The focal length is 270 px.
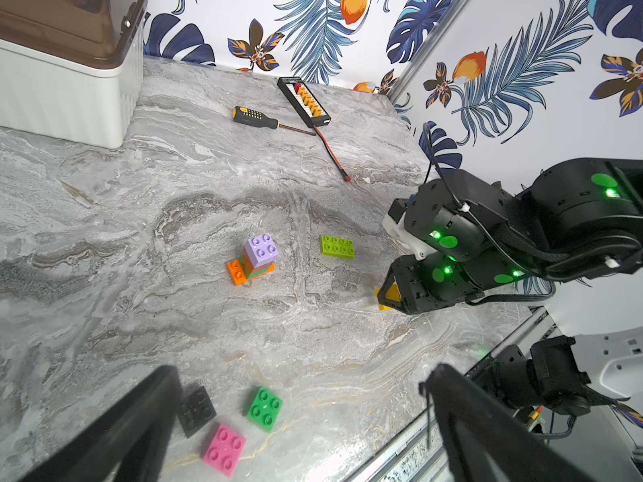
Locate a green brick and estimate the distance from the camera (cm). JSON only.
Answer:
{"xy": [264, 408], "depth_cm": 31.0}

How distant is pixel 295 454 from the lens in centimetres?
32.2

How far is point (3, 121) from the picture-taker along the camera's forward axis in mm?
307

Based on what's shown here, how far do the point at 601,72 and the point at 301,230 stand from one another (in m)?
0.713

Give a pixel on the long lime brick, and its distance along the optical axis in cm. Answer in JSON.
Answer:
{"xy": [336, 246], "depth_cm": 47.7}

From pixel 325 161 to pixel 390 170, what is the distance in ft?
0.635

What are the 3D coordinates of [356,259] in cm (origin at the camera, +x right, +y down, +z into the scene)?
(6.2, 3.0, 49.7)

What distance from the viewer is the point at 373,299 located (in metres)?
0.475

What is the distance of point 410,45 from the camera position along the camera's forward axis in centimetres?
77.6

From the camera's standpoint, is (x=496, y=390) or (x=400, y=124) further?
(x=400, y=124)

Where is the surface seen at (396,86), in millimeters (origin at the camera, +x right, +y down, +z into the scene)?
(248, -486, 897)

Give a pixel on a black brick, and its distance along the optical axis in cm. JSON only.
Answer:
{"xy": [197, 411], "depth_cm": 27.8}

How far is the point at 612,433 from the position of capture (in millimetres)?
599

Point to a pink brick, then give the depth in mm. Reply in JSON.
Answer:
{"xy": [224, 450], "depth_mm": 278}

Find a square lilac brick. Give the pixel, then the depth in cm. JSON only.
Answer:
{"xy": [261, 250], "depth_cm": 34.4}

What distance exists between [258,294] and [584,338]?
0.459 meters

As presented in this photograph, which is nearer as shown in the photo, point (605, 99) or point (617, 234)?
point (617, 234)

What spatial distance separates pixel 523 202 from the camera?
27.6 centimetres

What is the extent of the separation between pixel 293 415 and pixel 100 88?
0.430 metres

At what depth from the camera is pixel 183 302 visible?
33.2 cm

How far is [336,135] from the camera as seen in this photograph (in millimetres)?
652

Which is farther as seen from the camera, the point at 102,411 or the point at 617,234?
the point at 102,411

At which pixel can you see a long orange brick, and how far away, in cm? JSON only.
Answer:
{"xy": [236, 272], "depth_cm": 37.4}
